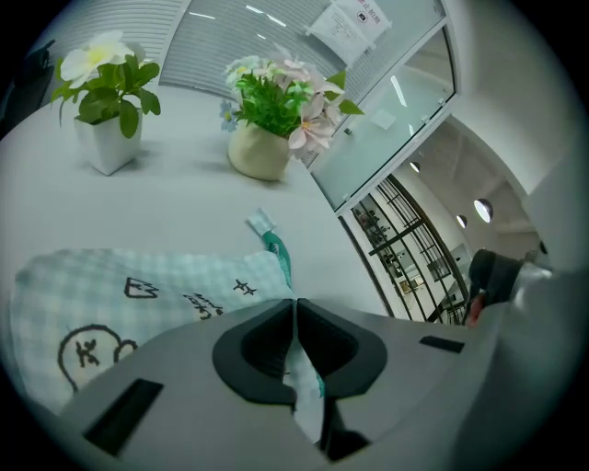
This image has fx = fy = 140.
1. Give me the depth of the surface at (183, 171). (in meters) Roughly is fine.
0.15 meters
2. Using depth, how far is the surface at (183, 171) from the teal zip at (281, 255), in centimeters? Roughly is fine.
17 centimeters
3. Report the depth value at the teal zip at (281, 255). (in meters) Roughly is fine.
0.15 meters
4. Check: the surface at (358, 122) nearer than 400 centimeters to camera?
yes
